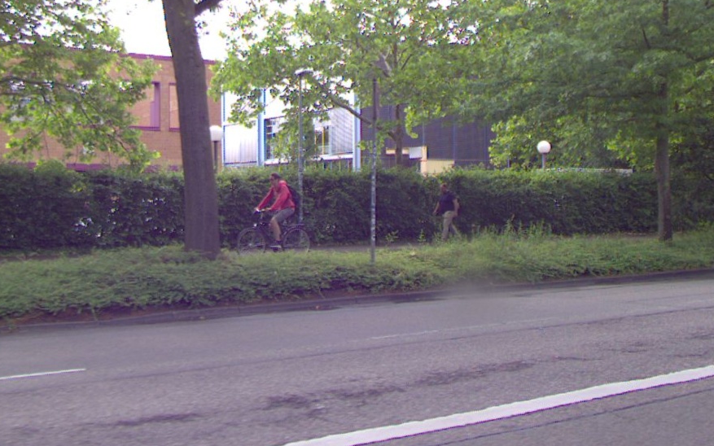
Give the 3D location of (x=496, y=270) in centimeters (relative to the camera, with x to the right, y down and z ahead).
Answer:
(241, 79, 1467)

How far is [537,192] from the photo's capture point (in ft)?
91.3

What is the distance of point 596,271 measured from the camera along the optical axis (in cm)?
1585

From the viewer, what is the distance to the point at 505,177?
27364 mm

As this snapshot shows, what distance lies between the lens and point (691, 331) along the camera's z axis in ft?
27.0

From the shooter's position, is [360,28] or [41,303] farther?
[360,28]

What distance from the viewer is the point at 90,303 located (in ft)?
32.6

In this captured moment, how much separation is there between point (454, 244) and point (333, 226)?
7719mm

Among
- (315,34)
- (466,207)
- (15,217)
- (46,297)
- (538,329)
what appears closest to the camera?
(538,329)

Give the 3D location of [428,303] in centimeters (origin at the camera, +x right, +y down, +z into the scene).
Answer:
(89, 100, 1060)

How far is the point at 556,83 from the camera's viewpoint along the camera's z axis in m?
18.7

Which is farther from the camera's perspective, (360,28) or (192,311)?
(360,28)

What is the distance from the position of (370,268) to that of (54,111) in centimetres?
1338

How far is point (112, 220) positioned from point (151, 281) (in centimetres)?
923

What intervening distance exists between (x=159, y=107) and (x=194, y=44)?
2428 centimetres

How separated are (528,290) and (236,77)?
13.1 metres

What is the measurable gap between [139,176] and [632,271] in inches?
444

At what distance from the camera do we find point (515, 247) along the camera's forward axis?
50.0 feet

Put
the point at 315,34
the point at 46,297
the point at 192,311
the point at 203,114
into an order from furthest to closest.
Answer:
the point at 315,34
the point at 203,114
the point at 192,311
the point at 46,297

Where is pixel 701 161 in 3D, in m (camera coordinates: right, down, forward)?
(7.91, -1.42, 19.71)

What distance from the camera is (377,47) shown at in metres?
26.8

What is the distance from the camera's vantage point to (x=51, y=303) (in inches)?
382

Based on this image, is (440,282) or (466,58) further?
(466,58)
